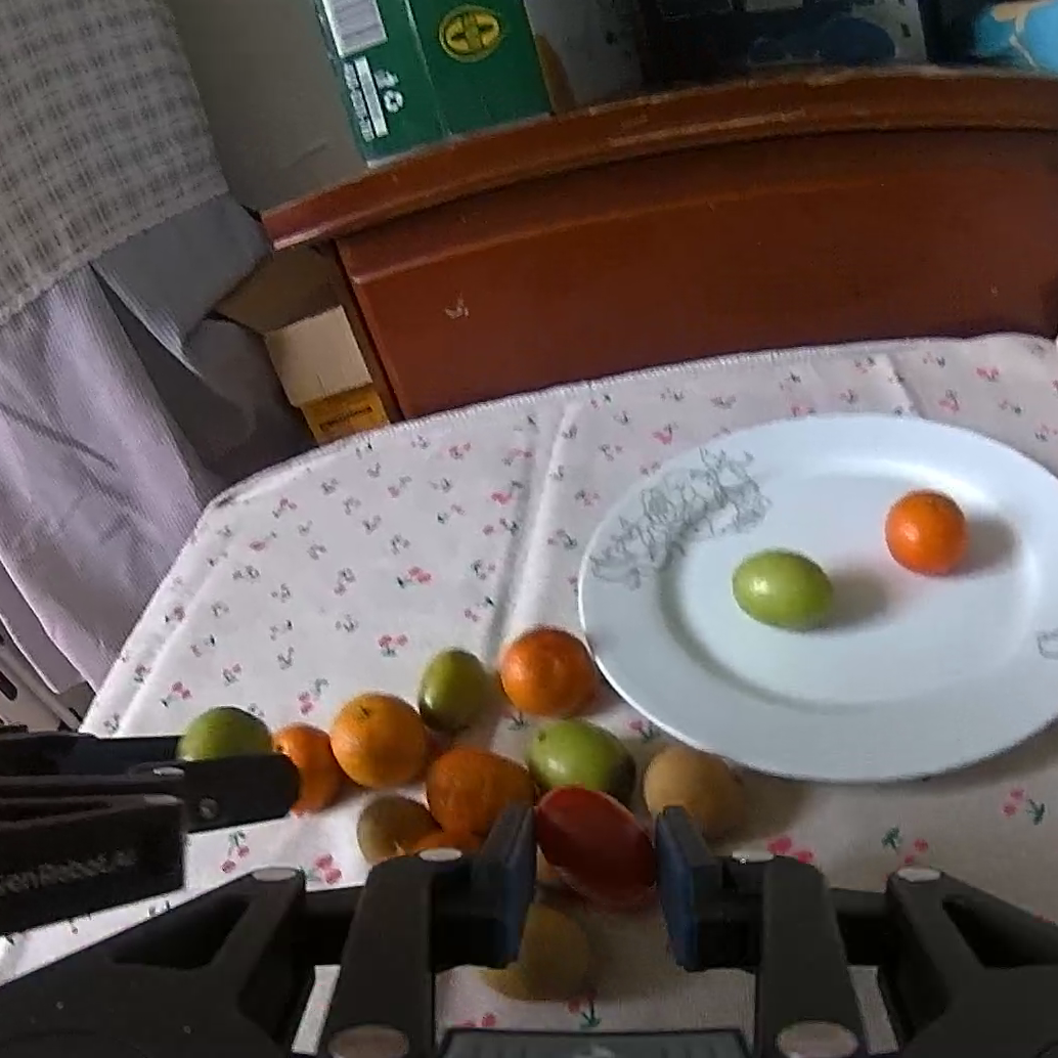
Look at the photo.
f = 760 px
Input: If I poke the right side of the green fruit at (781, 589), as seen in the image, does it move closer to the orange at (377, 738)?
Output: yes
Input: Which would be harder to squeeze onto a nearly full shelf, the dark wooden headboard at (832, 207) or the green fruit at (781, 589)?
Output: the dark wooden headboard
Input: Panning which way, left or right, would bring the white plate at (922, 677) through the centre of the view before it exits?
Output: right
Input: Would the part of the dark wooden headboard at (832, 207) survive a crop that discards the left half of the image?
Output: yes
